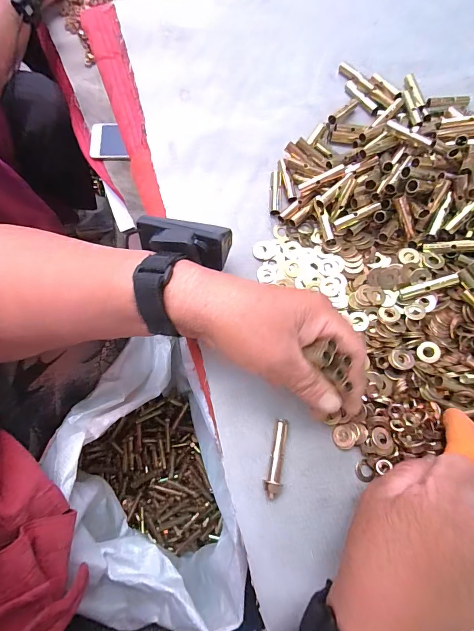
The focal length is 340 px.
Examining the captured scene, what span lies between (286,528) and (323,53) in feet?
1.56

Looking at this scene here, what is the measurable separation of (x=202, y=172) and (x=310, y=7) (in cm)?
26.3

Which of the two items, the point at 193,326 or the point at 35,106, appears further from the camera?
the point at 35,106

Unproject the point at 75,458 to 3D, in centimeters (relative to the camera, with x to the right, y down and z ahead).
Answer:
(-15.3, 13.7, 33.0)

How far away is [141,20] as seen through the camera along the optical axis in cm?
37.0

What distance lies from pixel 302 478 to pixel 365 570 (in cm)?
7.6

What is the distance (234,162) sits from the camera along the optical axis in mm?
337

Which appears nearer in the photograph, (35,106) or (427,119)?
(427,119)

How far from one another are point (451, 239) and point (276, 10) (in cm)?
34.1

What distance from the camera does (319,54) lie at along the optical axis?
38.3 centimetres

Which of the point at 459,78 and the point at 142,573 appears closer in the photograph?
the point at 142,573

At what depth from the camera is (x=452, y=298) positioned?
27.2 centimetres

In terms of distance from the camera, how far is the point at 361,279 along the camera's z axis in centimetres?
29.0

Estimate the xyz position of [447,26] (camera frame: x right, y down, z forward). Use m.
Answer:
(0.242, -0.333, 0.392)

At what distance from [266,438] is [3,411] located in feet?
0.82

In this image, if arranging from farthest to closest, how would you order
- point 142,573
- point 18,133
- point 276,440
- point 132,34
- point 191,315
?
point 18,133 > point 132,34 > point 142,573 > point 276,440 > point 191,315

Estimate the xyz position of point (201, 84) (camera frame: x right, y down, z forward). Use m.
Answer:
(-0.036, -0.237, 0.354)

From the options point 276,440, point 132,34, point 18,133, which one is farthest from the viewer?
point 18,133

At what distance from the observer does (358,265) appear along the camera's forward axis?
29.9 cm

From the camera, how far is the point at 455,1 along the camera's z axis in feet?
1.32

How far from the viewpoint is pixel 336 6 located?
0.41 metres

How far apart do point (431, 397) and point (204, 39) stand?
416 millimetres

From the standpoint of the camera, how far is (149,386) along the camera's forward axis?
1.465 feet
